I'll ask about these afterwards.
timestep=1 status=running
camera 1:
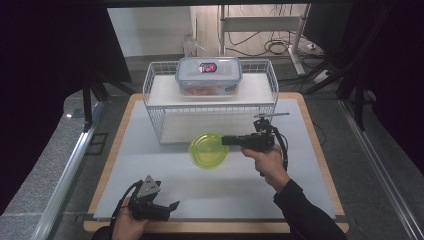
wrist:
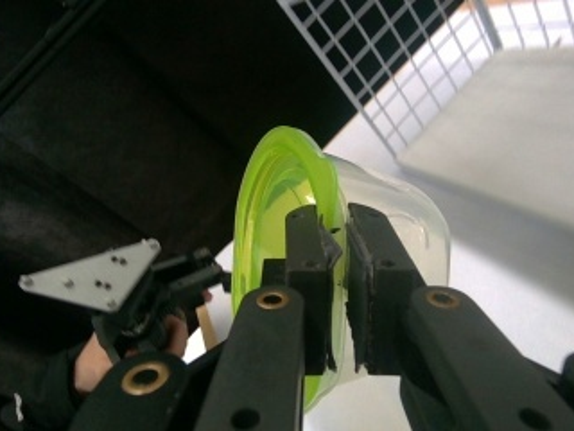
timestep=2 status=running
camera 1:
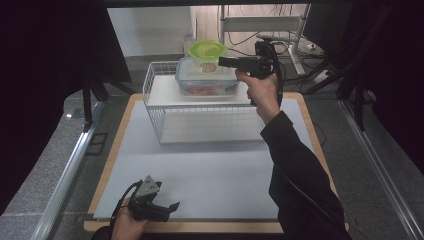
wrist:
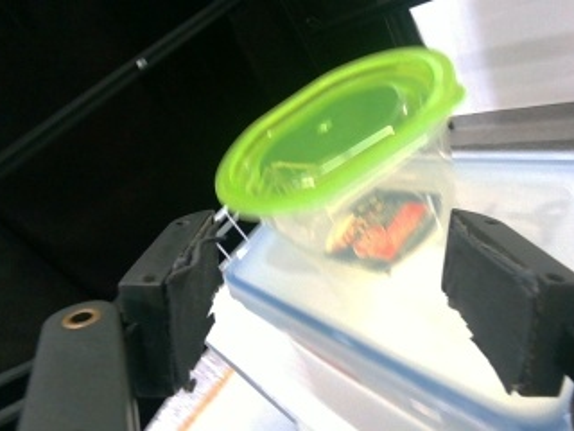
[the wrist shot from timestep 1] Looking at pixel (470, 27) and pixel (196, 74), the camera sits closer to pixel (470, 27).
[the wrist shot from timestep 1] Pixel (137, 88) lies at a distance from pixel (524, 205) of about 108.4 centimeters.
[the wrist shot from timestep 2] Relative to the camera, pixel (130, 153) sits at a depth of 112.2 centimeters.
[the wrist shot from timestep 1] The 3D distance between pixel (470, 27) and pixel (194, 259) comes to 41.2 centimeters.
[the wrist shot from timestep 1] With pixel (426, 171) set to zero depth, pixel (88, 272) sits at -5.4 centimeters.
